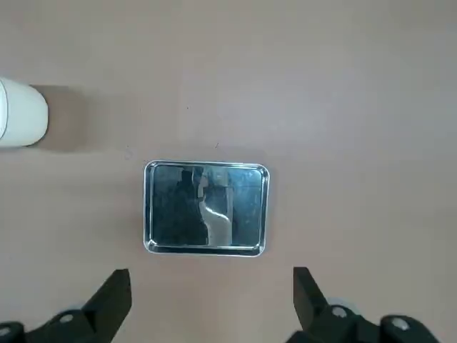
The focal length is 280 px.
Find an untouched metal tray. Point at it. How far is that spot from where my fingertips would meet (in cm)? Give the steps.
Where the fingertips would meet: at (214, 269), depth ~ 15.6 cm
Untouched metal tray: at (205, 207), depth ~ 60.3 cm
Ahead = object depth - fingertip depth = 60.3 - 15.6 = 44.7 cm
Right of the fingertips ~ -4.4 cm
Down from the fingertips ~ 2.1 cm
Total distance = sqrt(ahead**2 + right**2 + down**2) = sqrt(44.7**2 + (-4.4)**2 + 2.1**2) = 45.0 cm
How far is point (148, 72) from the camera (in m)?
0.58
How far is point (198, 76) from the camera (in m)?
0.58
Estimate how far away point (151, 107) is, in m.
0.59
